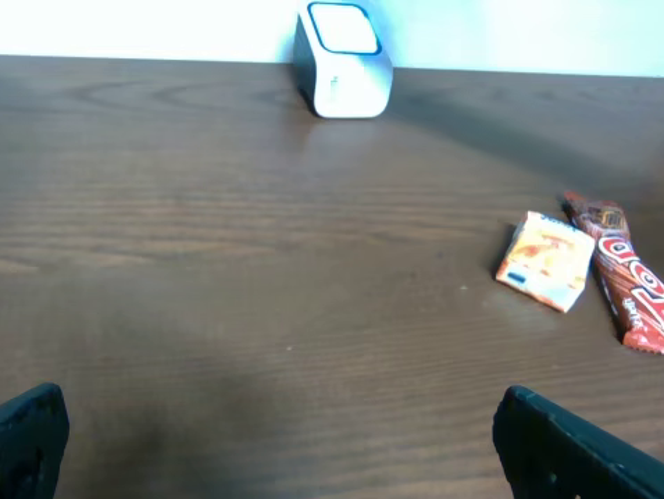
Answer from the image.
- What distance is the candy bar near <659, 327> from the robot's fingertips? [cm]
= 33.6
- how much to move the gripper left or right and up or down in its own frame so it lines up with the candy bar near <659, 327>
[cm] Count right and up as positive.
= 26.1, -10.9
